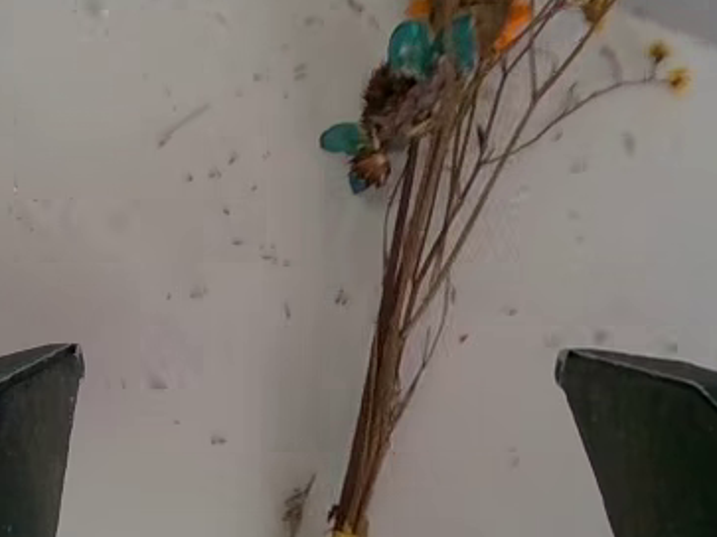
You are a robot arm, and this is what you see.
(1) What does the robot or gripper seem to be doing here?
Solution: It seems to be lining up its open gripper to pick up a bunch of dried flowers.
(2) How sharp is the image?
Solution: The image is rather soft and slightly blurry, with little fine detail.
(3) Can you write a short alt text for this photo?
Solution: A dried bouquet with brown stems lies on a pale, debris-speckled surface between two dark gripper fingers.
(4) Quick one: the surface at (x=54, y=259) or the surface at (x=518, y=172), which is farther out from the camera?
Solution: the surface at (x=518, y=172)
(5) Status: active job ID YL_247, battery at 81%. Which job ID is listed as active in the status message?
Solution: The active job ID is YL_247.
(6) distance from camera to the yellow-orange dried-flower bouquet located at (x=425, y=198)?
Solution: ~21.3 centimeters
